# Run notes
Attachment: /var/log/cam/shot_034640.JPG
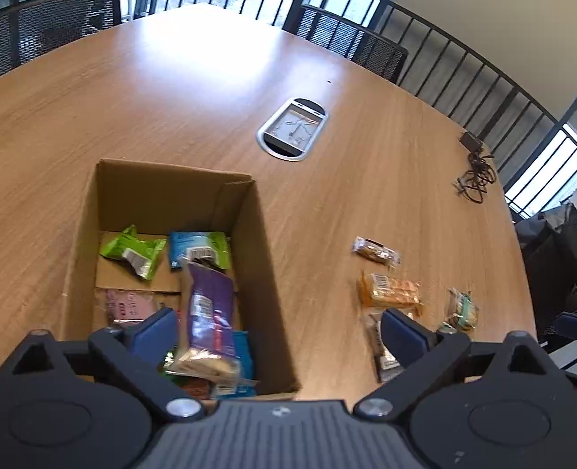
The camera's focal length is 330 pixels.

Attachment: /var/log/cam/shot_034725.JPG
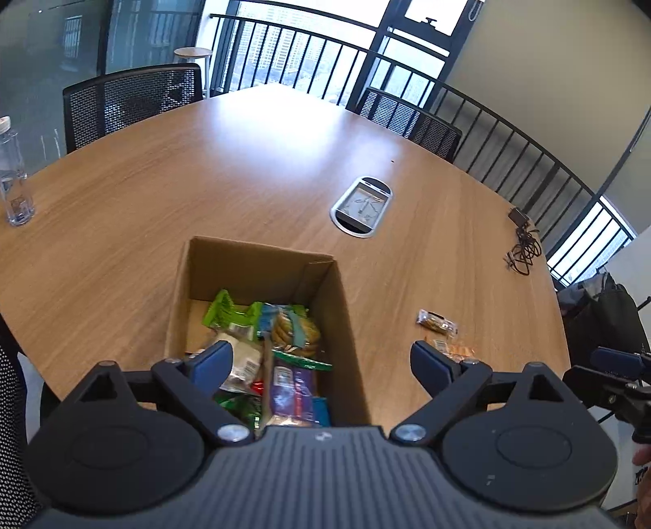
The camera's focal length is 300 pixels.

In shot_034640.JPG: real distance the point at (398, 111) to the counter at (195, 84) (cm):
57
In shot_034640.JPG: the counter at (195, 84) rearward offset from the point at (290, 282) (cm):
21
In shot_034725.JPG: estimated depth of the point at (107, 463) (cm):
4
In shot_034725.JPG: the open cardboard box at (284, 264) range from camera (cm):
32
